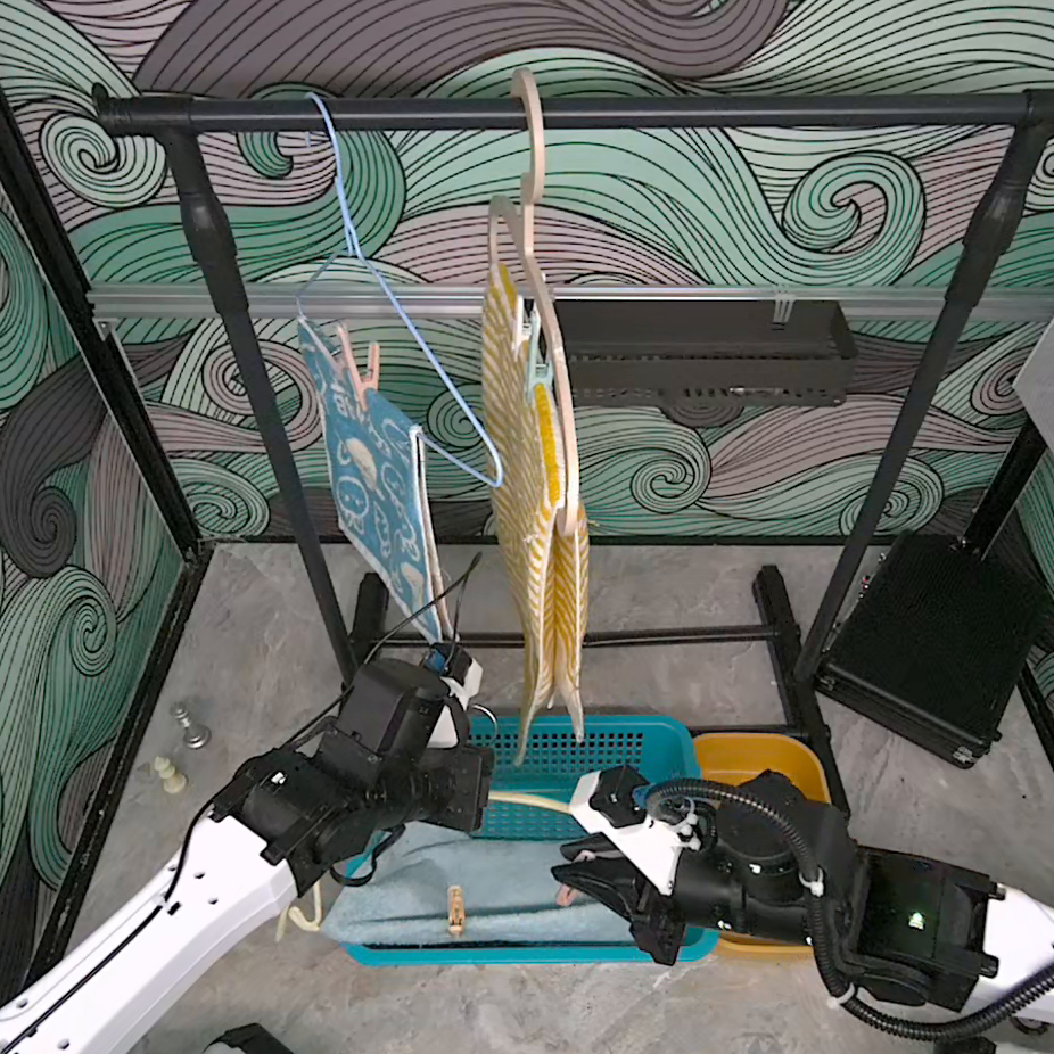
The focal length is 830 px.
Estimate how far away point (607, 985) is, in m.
0.83
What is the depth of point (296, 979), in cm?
84.0
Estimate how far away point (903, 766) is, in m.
1.00
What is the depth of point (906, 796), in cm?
97.1
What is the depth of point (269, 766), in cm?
53.3
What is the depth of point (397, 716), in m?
0.56
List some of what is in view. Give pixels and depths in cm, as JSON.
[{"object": "yellow striped towel", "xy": [548, 563], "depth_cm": 63.2}, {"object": "black clothes rack", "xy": [813, 644], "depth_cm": 97.6}, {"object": "silver chess pawn", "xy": [197, 737], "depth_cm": 100.4}]
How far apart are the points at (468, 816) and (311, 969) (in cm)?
32.4
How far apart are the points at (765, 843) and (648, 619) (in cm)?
67.7
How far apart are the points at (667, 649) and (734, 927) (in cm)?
56.9
